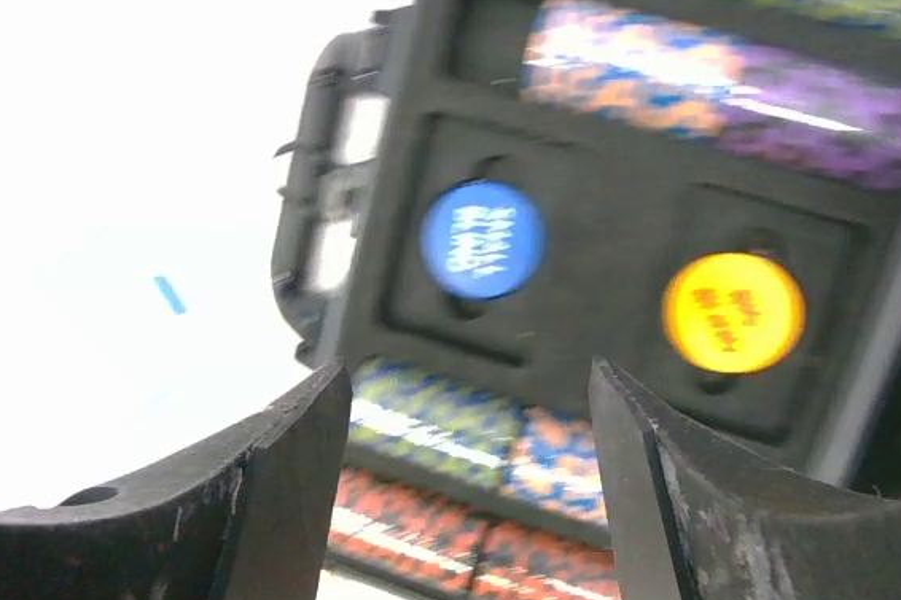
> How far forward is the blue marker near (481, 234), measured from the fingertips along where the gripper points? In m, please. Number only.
0.11
